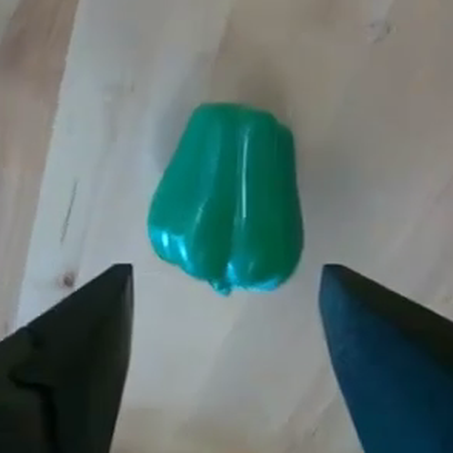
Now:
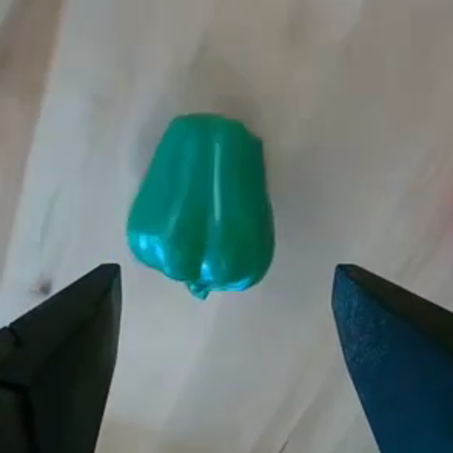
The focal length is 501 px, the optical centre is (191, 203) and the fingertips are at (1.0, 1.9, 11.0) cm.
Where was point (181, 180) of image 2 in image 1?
[205, 175]
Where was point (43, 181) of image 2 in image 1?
[63, 172]
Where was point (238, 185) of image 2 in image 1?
[265, 181]
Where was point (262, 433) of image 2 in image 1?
[292, 418]
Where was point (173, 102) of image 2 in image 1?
[197, 88]
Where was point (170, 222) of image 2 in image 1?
[194, 219]
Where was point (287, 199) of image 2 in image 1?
[317, 190]
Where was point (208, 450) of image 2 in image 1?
[236, 433]
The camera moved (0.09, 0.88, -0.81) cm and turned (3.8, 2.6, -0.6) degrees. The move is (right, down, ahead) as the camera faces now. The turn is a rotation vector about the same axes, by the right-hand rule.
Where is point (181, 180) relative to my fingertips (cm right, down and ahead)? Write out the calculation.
Match in image 1: (205, 175)
Lens distortion: small
Corrected for the turn = (205, 175) rotated by (-3.8, -2.6, 0.6) degrees = (182, 208)
Parallax in y = 208 - 180 = 28 px
Pixels from centre = 208 - 203 = 5 px
Depth = (focal length · move down - pixels from centre · move ahead) / parallax = (501 · 0.88 - 5 · (-0.81)) / 28 = (440.88 - (-4.05)) / 28 = 444.93 / 28 = 15.9 cm
Right of the camera = (x - centre x) · depth / focal length = (181 - 191) · 15.9 / 501 = -0.3 cm
Down from the camera = (y - centre y) · depth / focal length = (180 - 203) · 15.9 / 501 = -0.7 cm
Offset = (right, down, depth) - fingertips = (-0.3, -0.7, 15.9) - (1.0, 1.9, 11.0) = (-1.3, -2.6, 4.9) cm
Between the fingers? no
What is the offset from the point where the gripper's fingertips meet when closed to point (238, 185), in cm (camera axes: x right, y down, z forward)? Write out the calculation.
Match in image 1: (265, 181)
Lens distortion: small
Corrected for the turn = (265, 181) rotated by (-3.8, -2.6, 0.6) degrees = (242, 215)
Parallax in y = 215 - 185 = 30 px
Pixels from centre = 215 - 203 = 12 px
Depth = (focal length · move down - pixels from centre · move ahead) / parallax = (501 · 0.88 - 12 · (-0.81)) / 30 = (440.88 - (-9.72)) / 30 = 450.6 / 30 = 15.0 cm
Right of the camera = (x - centre x) · depth / focal length = (238 - 191) · 15.0 / 501 = 1.4 cm
Down from the camera = (y - centre y) · depth / focal length = (185 - 203) · 15.0 / 501 = -0.5 cm
Offset = (right, down, depth) - fingertips = (1.4, -0.5, 15.0) - (1.0, 1.9, 11.0) = (0.4, -2.4, 4.0) cm
Between the fingers? no
